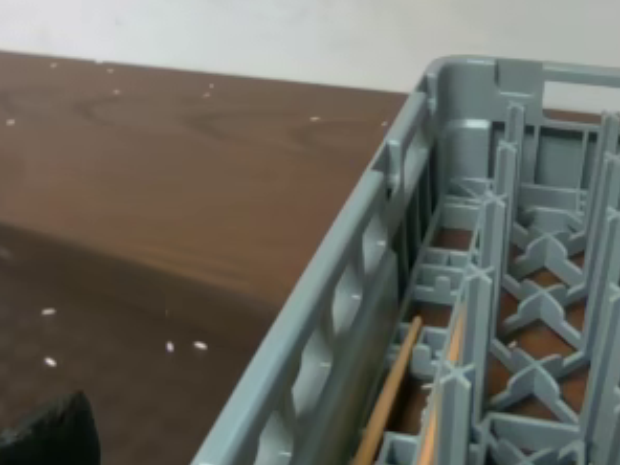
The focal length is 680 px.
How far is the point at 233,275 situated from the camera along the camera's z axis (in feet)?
1.363

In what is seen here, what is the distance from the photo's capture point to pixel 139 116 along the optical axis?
0.611 m

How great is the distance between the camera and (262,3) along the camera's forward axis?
0.631 metres

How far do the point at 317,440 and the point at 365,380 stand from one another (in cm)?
5.8

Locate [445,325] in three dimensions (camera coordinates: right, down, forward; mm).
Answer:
(70, 48, 349)

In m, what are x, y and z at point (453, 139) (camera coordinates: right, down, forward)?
(0.093, -0.061, 0.432)

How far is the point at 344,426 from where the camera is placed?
0.269m

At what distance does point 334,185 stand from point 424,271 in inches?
5.52

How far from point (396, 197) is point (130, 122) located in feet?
1.125

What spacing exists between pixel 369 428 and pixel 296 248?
0.550 feet

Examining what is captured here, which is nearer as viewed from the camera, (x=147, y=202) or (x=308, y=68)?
(x=147, y=202)

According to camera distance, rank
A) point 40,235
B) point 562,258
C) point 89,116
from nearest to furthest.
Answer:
1. point 562,258
2. point 40,235
3. point 89,116

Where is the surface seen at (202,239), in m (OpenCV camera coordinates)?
(-0.065, 0.004, 0.448)

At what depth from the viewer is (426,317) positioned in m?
0.355

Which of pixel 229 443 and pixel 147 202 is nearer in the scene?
pixel 229 443

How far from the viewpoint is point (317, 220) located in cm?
45.7

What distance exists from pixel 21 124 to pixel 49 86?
0.079m

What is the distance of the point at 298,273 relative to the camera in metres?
0.410

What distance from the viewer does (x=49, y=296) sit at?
0.405m

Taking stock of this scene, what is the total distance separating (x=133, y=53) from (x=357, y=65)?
9.21 inches

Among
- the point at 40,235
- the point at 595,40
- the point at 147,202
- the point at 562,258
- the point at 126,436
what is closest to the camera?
the point at 126,436

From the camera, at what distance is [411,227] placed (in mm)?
372

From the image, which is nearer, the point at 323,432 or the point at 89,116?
the point at 323,432
